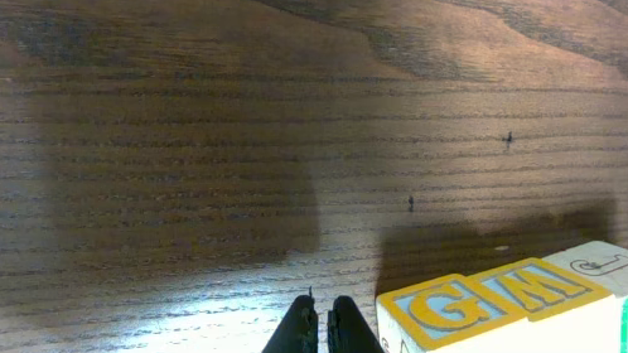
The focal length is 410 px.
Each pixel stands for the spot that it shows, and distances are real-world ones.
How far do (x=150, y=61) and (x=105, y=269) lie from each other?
0.164 feet

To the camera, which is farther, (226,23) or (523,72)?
(523,72)

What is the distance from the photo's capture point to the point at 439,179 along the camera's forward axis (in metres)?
0.121

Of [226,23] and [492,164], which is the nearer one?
[226,23]

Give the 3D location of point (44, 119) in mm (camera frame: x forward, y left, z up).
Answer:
(89, 58, 12)

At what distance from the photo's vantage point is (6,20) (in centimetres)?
8.4

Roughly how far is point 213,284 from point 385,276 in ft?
0.161

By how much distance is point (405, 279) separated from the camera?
0.403ft

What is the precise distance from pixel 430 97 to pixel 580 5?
0.061 metres

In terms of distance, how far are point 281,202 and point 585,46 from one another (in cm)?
11.0

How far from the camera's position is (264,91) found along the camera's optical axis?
0.102 metres

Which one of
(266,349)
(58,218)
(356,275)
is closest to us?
(266,349)

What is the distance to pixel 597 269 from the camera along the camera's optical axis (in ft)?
0.403

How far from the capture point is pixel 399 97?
112 millimetres

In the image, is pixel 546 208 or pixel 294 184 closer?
pixel 294 184

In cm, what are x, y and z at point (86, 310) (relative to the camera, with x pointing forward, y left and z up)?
(9.8, 5.4, -3.2)

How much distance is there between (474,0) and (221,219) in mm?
93

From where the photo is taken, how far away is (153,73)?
94 millimetres

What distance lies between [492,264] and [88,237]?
117mm

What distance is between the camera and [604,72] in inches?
5.23

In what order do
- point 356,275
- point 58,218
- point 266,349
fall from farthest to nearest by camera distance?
point 356,275 → point 58,218 → point 266,349

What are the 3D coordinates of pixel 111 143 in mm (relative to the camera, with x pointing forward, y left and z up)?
(94, 46, 8)

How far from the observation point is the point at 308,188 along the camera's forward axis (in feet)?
0.358
